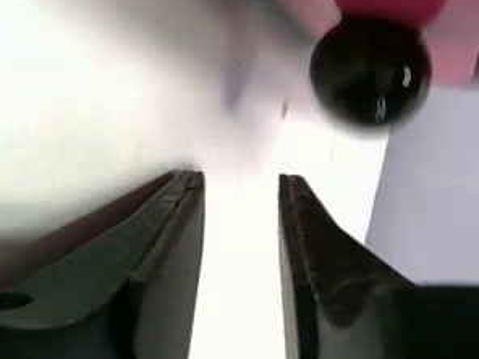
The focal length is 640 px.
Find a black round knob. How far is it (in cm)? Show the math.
Position in the image: (371, 62)
Opposite edges: (311, 58), (427, 87)
Apparent size = sqrt((427 - 311)^2 + (87 - 58)^2) = 120 px
Real size ≈ 2.8 cm
Depth = focal length * real size / apparent size = 640 * 2.8 / 120 = 14.9 cm
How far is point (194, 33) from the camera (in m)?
0.141
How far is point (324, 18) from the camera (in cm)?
15.4
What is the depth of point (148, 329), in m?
0.090
